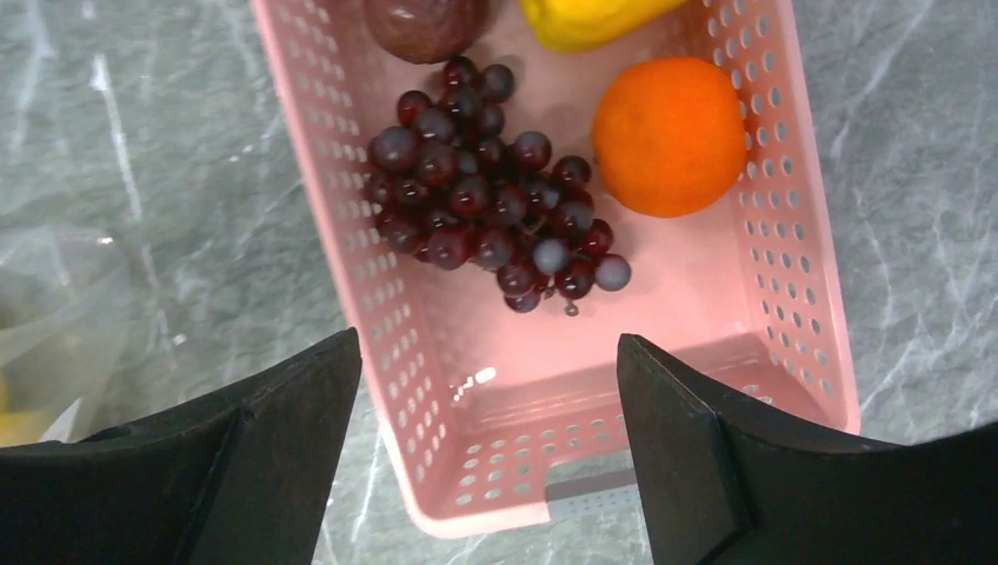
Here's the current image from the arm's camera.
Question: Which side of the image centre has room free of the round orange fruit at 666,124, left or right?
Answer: Left.

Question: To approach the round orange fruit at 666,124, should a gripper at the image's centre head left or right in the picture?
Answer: Right.

